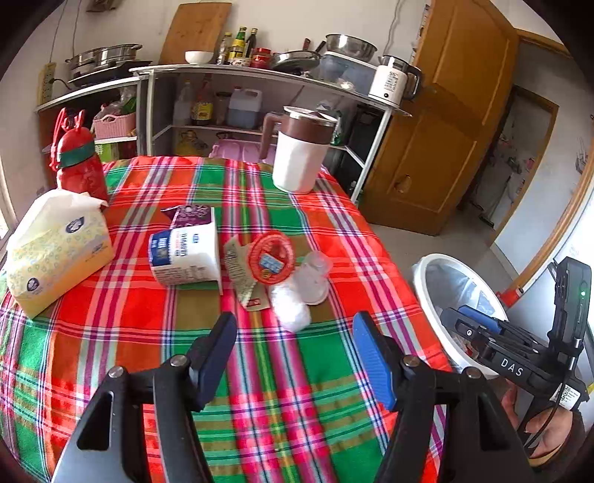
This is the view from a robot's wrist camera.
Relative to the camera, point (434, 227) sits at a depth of 145.7 centimetres.
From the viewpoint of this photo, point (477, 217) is 243.8 centimetres away.
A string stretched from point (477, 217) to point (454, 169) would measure 203.9 centimetres.
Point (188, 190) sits 31.0 centimetres from the camera.
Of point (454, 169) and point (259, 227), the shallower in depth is point (259, 227).
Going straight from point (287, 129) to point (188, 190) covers 17.5 centimetres.
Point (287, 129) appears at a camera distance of 30.4 centimetres.
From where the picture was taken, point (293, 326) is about 18.4 centimetres away.
